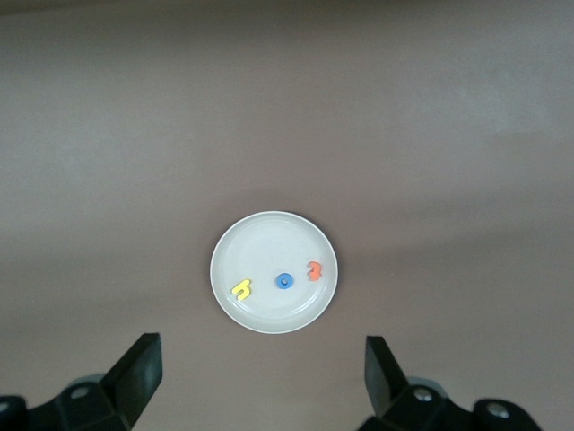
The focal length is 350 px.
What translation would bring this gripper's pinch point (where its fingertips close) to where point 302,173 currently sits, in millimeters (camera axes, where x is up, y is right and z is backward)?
(127, 32, -376)

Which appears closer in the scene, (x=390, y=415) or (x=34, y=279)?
(x=390, y=415)

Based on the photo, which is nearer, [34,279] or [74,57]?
[74,57]

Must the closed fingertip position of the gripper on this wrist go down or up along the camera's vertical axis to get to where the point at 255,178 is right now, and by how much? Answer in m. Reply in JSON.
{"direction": "up", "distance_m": 0.120}

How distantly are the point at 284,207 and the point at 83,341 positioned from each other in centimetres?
40.5

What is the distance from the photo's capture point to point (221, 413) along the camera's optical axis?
600 mm

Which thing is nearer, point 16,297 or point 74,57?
point 74,57

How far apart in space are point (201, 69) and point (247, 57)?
2.77 inches

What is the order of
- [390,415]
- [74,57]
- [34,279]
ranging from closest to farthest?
[390,415] → [74,57] → [34,279]

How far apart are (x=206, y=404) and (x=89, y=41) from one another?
609 mm

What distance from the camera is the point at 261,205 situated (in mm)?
547

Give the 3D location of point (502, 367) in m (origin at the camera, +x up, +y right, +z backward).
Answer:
(-0.260, 0.368, -0.593)

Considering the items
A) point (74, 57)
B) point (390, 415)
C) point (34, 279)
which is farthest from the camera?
point (34, 279)

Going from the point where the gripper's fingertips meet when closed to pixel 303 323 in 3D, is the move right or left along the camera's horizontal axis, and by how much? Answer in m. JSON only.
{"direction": "right", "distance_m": 0.034}

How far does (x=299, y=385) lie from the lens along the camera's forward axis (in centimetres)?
59.4

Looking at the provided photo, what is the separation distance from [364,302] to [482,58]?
41.8cm

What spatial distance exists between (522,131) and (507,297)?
0.888ft

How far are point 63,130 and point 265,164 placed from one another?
31.2 centimetres

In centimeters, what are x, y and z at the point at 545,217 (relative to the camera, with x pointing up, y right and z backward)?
(-0.1, 41.6, -55.7)

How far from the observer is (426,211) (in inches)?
21.73

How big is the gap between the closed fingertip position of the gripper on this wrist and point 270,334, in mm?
438

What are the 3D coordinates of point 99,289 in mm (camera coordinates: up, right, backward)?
(-119, -311, -563)

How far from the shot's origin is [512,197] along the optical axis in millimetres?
551

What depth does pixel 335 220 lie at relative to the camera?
1.811ft

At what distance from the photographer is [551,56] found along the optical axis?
520 mm

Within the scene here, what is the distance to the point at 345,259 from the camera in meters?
0.56

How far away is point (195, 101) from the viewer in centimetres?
52.2
